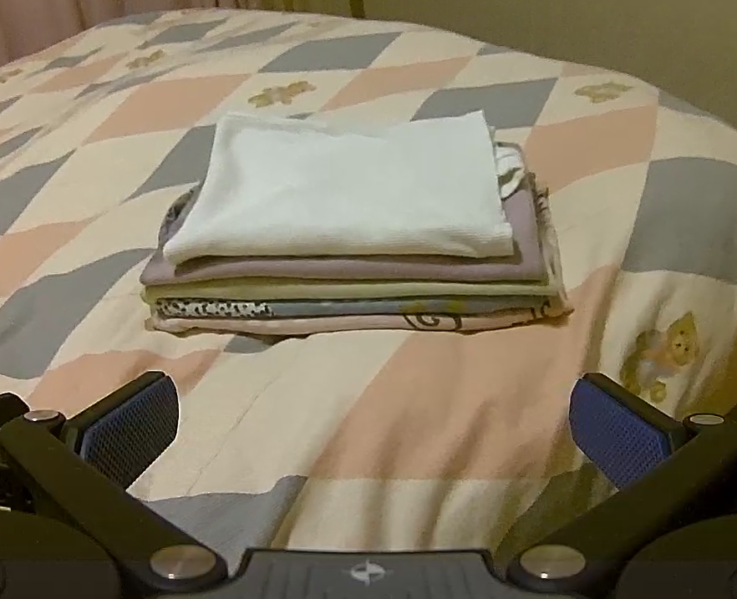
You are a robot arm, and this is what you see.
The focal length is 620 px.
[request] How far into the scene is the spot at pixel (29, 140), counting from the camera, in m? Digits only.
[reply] 0.835
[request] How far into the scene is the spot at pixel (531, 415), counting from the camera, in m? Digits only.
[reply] 0.349
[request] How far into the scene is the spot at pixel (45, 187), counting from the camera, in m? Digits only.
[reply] 0.659
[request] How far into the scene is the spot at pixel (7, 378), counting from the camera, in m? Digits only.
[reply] 0.407
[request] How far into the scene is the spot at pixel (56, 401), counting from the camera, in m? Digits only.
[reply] 0.390
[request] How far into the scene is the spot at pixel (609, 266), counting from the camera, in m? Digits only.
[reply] 0.421
